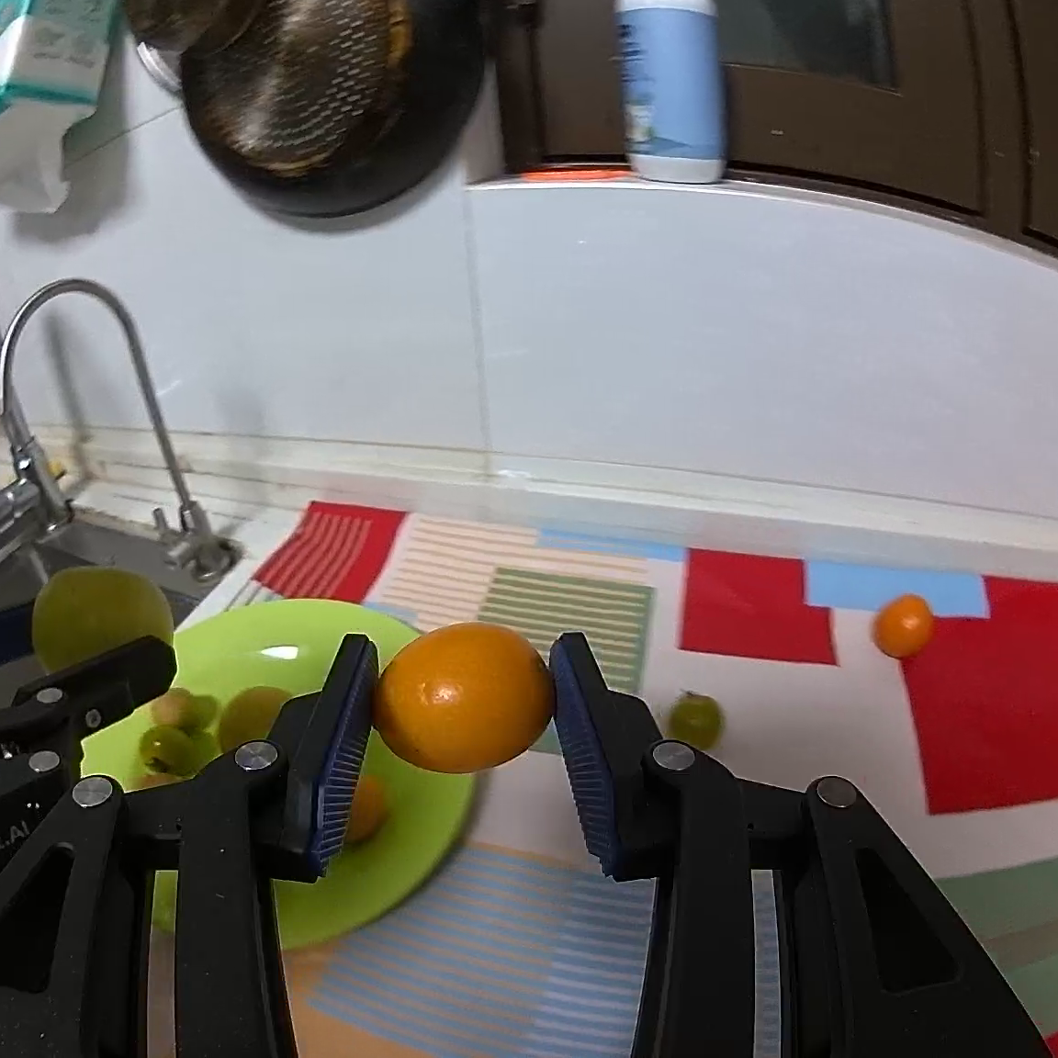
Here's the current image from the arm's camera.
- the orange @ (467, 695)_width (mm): 35
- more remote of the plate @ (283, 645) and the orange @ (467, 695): plate
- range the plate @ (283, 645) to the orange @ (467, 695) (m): 0.260
